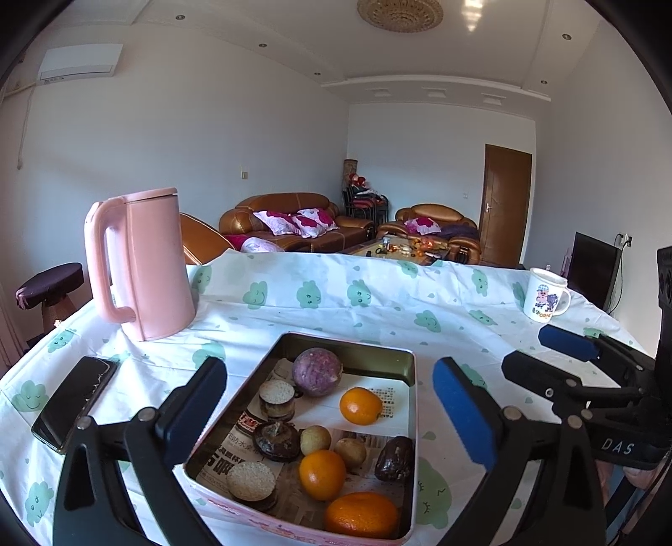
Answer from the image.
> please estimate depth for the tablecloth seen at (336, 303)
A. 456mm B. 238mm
A
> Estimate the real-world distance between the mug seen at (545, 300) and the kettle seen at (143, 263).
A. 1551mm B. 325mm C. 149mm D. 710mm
D
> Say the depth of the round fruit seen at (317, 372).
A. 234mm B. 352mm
A
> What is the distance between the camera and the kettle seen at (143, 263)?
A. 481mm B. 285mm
B
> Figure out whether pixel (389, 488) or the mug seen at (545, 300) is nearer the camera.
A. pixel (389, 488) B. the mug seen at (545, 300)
A
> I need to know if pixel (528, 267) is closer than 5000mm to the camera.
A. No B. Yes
B
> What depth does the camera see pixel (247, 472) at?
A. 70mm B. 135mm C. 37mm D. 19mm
B
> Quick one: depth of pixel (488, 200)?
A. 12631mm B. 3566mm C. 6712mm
B
